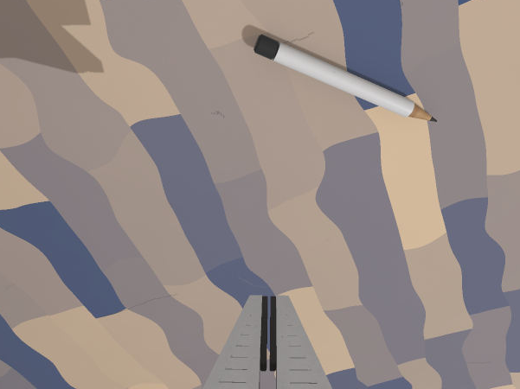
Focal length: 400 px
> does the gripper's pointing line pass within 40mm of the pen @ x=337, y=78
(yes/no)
No
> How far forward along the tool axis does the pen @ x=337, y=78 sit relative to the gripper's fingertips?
90mm from the fingertips.
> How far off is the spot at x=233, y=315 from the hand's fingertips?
The fingertips are 154mm from the spot at x=233, y=315.
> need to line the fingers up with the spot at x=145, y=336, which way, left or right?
Easy: left.
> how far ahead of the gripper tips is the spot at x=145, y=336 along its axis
About 84mm.
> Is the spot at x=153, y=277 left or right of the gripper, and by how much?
76mm left to line up with the spot at x=153, y=277.
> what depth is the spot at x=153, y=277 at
It's 260mm away.
